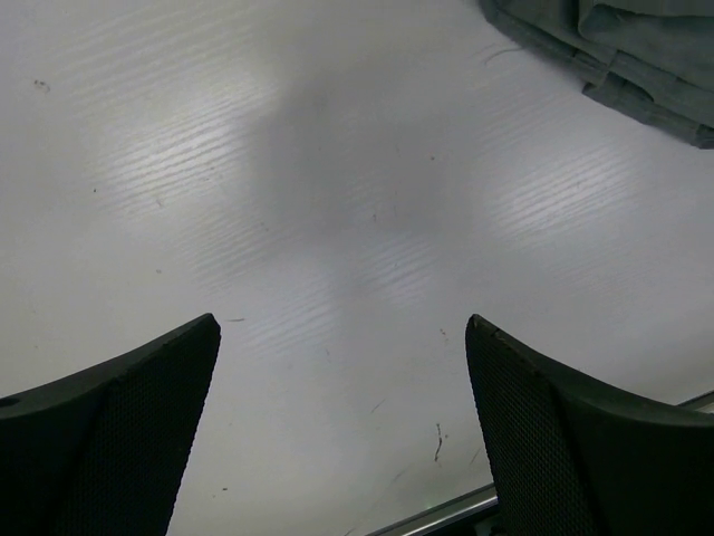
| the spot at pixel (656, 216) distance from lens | 304 millimeters |
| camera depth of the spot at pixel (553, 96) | 264 millimeters |
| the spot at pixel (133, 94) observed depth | 236 millimeters |
